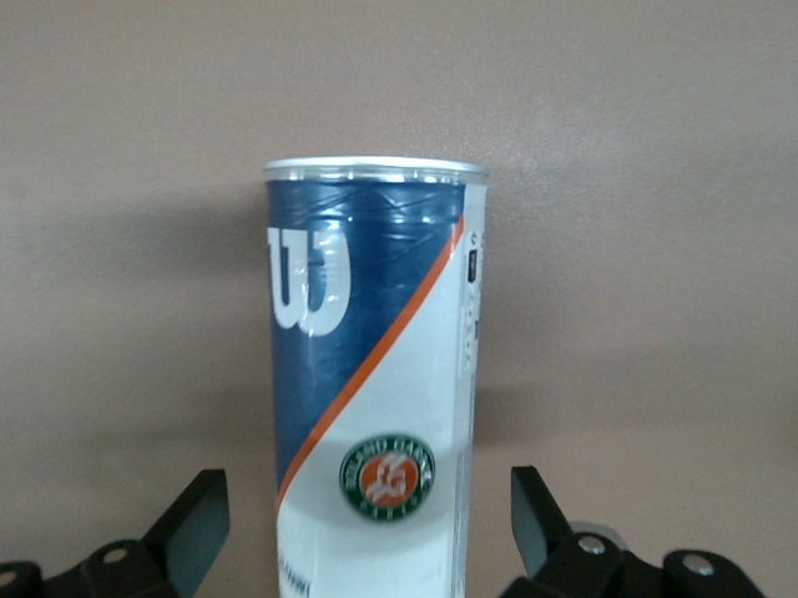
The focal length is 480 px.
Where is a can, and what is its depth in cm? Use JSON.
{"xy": [375, 237], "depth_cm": 12.2}
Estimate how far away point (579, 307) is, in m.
0.208
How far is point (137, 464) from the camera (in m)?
0.224
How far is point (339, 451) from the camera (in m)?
0.134
